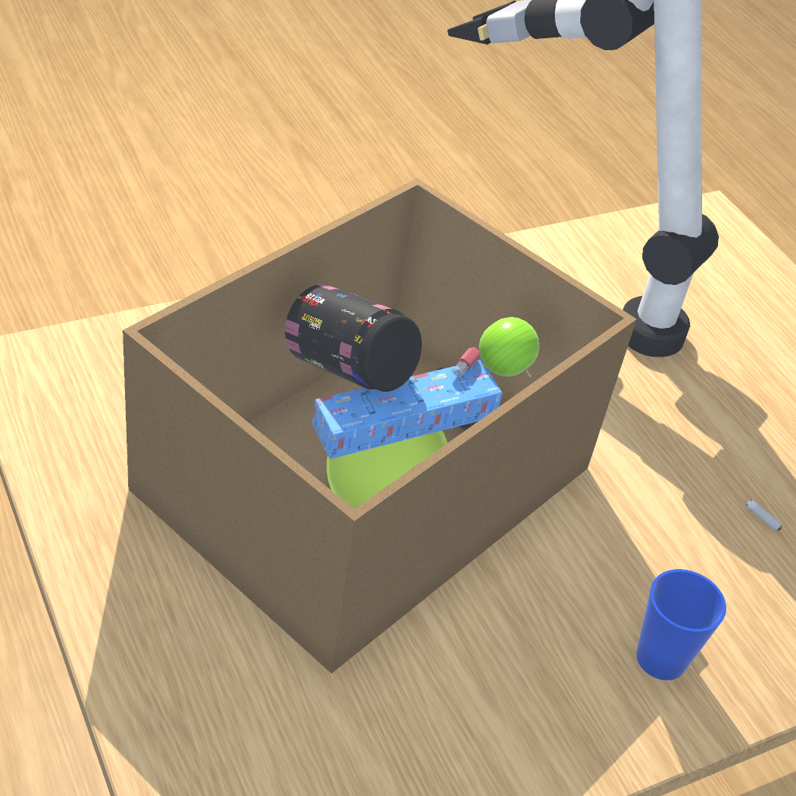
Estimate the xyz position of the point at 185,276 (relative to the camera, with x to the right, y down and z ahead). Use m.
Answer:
(-0.466, -0.266, 2.827)

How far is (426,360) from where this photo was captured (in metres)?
1.526

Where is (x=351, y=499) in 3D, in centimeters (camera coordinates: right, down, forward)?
(-4.8, 10.5, 133.6)

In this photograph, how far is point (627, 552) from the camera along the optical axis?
1.355 m

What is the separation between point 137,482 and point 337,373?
23.5 centimetres

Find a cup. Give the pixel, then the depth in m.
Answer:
(685, 608), 1.245 m

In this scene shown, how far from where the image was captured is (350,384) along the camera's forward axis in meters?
1.482

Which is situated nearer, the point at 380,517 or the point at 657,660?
the point at 380,517

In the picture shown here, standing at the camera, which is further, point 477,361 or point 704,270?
point 704,270

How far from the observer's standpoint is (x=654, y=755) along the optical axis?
1.183 meters

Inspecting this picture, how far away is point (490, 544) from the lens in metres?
1.334

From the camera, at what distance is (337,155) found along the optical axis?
323.3cm

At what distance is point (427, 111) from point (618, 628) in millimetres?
2370

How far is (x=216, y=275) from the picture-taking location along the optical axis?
2842 millimetres

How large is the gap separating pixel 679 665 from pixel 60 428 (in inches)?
26.92

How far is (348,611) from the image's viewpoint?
45.27 inches

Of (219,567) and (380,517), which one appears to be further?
(219,567)

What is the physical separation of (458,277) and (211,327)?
303mm

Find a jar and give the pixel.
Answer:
(353, 337)
